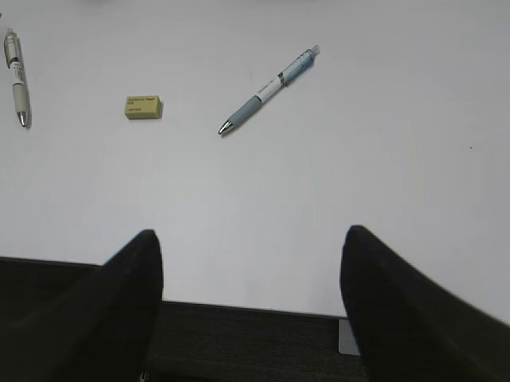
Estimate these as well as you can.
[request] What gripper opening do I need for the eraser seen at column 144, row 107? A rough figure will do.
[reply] In reality, the eraser seen at column 144, row 107 is 2 cm wide.
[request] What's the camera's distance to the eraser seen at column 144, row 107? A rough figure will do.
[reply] In this image, the depth of the eraser seen at column 144, row 107 is roughly 39 cm.
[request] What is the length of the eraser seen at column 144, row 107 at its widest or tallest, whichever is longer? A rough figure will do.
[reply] The true length of the eraser seen at column 144, row 107, not its pixel size, is 3 cm.
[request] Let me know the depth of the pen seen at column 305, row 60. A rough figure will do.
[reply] Looking through the camera, the pen seen at column 305, row 60 is about 40 cm away.
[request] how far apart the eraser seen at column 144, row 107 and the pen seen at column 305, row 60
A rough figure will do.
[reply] The Euclidean distance from the eraser seen at column 144, row 107 to the pen seen at column 305, row 60 measures 17 cm.
